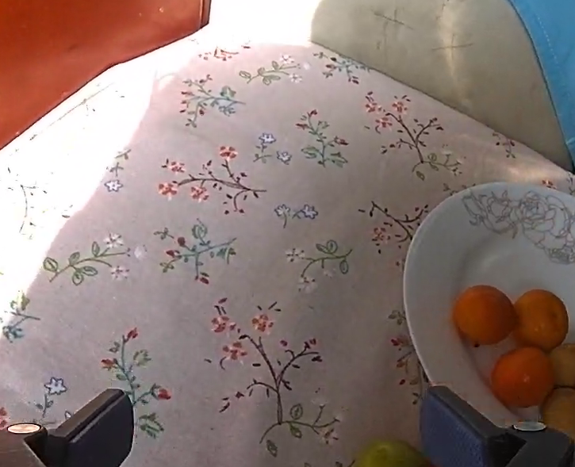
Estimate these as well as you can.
camera depth of the surface at (x=199, y=63): 41.5 centimetres
estimated depth of the surface at (x=483, y=186): 34.9 centimetres
the surface at (x=1, y=329) distance from the surface at (x=390, y=128): 27.4 centimetres
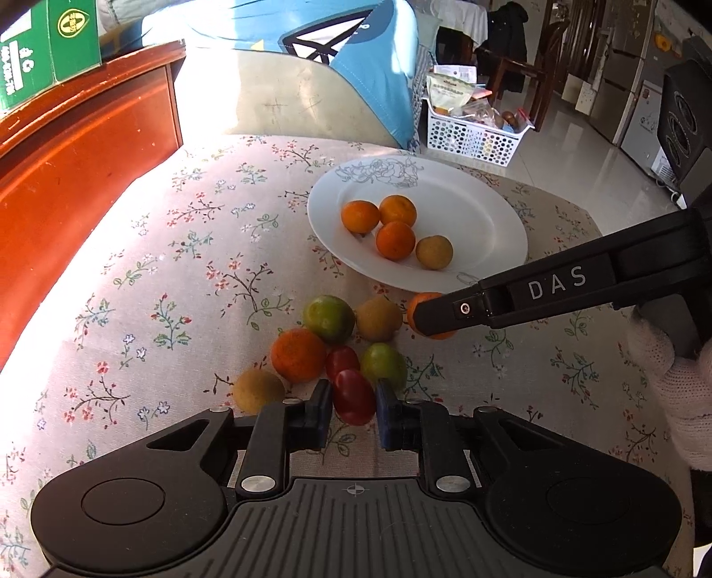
camera depth of the surface at (x=425, y=90): 101.7 centimetres
estimated depth of the surface at (x=286, y=411): 10.0 centimetres
the surface at (x=366, y=287) distance from the surface at (x=368, y=150): 21.3 centimetres
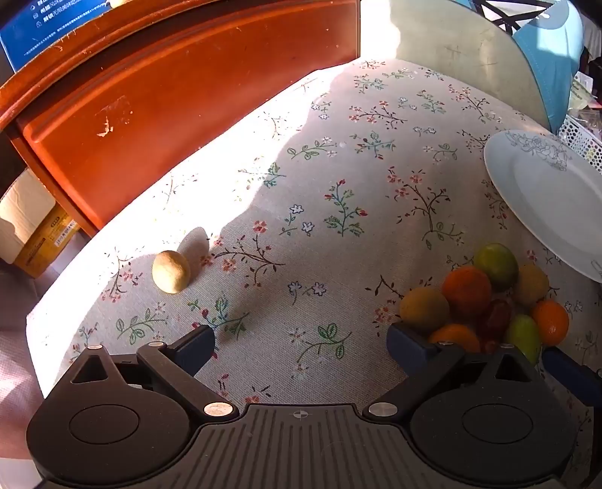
camera depth of the surface at (x=378, y=56): 33.6 centimetres
estimated depth of the surface at (x=357, y=239): 18.9 centimetres
the surface at (x=93, y=190) distance from the surface at (x=421, y=339): 27.6 centimetres
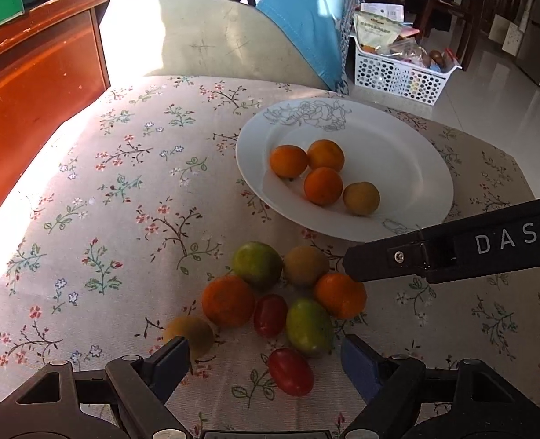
camera depth of the surface at (x=386, y=343): 18.8 centimetres
estimated depth of the surface at (x=102, y=131): 33.1 centimetres
the surface at (x=6, y=360) distance from the surface at (x=166, y=258): 14.6 centimetres
